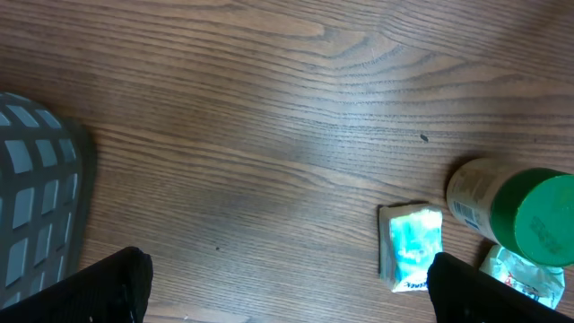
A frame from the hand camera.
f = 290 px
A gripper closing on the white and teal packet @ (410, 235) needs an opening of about 51 millimeters.
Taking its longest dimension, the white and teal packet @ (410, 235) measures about 75 millimeters.
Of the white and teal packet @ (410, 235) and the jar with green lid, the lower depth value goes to the jar with green lid.
